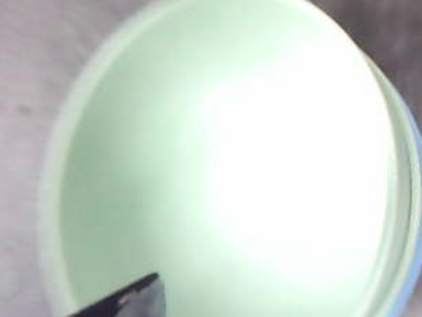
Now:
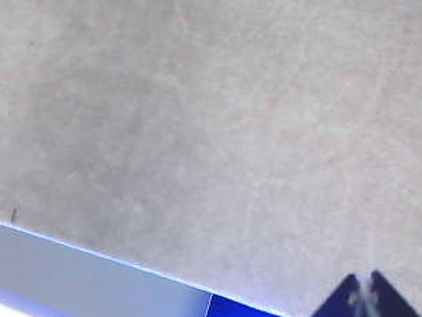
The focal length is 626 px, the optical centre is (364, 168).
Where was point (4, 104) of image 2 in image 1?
[12, 276]
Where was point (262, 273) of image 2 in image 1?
out of view
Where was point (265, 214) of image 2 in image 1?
out of view
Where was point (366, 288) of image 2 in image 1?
on the gripper
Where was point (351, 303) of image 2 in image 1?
on the gripper
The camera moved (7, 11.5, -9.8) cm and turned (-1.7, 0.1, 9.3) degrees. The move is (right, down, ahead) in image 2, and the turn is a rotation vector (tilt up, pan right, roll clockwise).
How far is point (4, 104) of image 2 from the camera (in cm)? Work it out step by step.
In image 1: (12, 276)
Lens distortion: small
With the camera's turn undone = (12, 276) rotated by (1.7, -0.1, -9.3) degrees = (33, 312)
Parallax in y = 312 - 104 = 208 px
Pixels from centre = 312 - 168 = 144 px
Depth = (focal length × move down - pixels from centre × move ahead) / parallax = (626 × 11.5 - 144 × (-9.8)) / 208 = (7199 - (-1411.2)) / 208 = 8610.2 / 208 = 41.4 cm
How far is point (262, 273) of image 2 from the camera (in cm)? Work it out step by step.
In image 1: out of view, so can't triangulate
Estimated depth ≈ 36.1 cm
